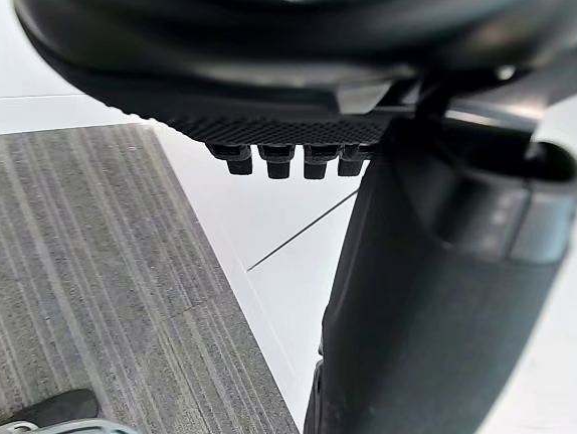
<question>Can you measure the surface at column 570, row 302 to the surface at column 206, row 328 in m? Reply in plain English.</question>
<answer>The 3D distance between the surface at column 570, row 302 and the surface at column 206, row 328 comes to 0.567 m.</answer>
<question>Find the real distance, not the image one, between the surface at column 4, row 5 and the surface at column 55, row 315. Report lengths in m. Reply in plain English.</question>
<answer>A straight line from the surface at column 4, row 5 to the surface at column 55, row 315 would be 0.452 m long.</answer>
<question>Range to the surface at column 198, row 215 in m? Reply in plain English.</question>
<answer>The surface at column 198, row 215 sits 0.682 m from the camera.</answer>
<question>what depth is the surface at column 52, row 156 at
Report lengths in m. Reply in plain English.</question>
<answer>The range from the camera to the surface at column 52, row 156 is 0.585 m.</answer>
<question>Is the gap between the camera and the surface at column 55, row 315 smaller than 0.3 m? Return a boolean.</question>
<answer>false</answer>
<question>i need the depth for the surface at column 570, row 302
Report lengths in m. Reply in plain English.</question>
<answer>The surface at column 570, row 302 appears at a camera distance of 0.212 m.</answer>
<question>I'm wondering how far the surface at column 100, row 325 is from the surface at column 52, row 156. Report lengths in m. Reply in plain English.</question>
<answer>From the surface at column 52, row 156 to the surface at column 100, row 325 it is 0.337 m.</answer>
